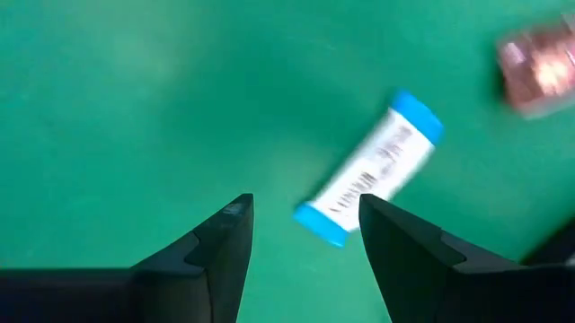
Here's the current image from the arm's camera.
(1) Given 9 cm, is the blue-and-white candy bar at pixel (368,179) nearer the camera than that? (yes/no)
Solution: No.
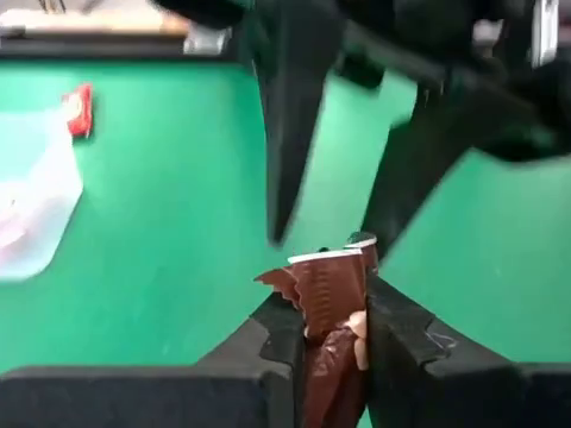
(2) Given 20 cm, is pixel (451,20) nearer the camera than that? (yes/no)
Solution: Yes.
